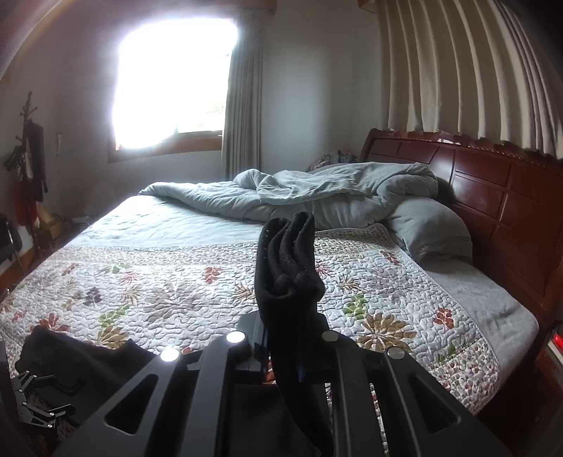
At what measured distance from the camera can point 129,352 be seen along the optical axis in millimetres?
279

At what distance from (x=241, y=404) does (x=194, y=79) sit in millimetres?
2644

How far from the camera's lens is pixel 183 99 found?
5.923 ft

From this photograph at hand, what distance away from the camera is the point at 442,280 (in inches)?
21.43

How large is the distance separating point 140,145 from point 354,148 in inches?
92.67

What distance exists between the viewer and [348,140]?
216.8 centimetres

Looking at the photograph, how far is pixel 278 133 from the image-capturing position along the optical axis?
1983 millimetres

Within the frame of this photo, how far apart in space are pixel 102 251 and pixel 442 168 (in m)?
1.689

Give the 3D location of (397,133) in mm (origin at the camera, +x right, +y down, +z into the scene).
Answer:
(835, -776, 1274)

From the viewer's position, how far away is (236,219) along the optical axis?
110.7 cm

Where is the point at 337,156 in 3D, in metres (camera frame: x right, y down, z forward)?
(0.526, -0.786, 1.910)

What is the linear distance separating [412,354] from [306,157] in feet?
6.944

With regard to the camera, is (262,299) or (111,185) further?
(111,185)

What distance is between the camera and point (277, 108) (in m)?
1.884

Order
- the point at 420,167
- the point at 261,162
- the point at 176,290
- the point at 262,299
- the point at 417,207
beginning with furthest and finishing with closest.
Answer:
the point at 261,162
the point at 420,167
the point at 417,207
the point at 176,290
the point at 262,299

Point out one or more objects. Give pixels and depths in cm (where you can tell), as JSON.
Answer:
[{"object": "pillow", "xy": [429, 229], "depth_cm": 64.0}, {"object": "bunched black cuffs", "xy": [287, 267], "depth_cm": 10.4}, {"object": "dark wooden headboard", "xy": [493, 197]}]

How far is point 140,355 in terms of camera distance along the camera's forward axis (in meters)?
0.282

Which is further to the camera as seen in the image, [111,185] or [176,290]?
[111,185]
